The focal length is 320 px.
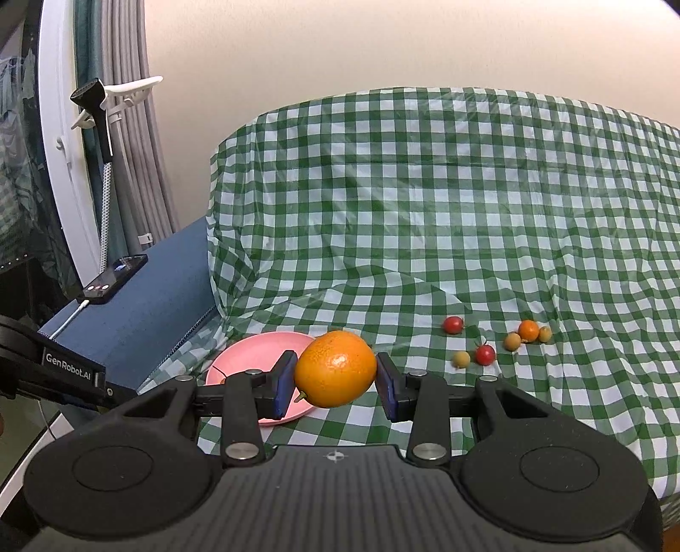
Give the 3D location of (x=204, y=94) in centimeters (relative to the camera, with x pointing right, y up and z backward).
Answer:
(-45.7, 65.7, -88.6)

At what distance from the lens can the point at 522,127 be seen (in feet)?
2.031

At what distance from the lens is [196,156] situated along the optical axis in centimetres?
101.0

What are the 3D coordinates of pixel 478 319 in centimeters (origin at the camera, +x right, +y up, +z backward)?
(25.6, -6.4, -53.1)

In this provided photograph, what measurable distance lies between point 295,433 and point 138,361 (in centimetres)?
26.0

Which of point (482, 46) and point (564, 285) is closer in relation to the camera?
point (564, 285)

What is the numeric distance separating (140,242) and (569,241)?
1206 millimetres

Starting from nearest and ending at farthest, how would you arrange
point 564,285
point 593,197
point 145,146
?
point 564,285, point 593,197, point 145,146

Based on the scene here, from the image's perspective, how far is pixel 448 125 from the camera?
2.178 feet

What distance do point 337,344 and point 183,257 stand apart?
1.775ft

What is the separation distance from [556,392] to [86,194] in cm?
136.7

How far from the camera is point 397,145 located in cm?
70.2

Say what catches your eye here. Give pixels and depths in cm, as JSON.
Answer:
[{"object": "big orange", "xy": [336, 369], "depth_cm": 12.1}]

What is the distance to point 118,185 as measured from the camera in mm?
771

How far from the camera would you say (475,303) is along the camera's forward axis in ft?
1.895

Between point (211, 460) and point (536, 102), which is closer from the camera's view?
point (211, 460)

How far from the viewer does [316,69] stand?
2.565 ft

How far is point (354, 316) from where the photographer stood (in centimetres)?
59.6
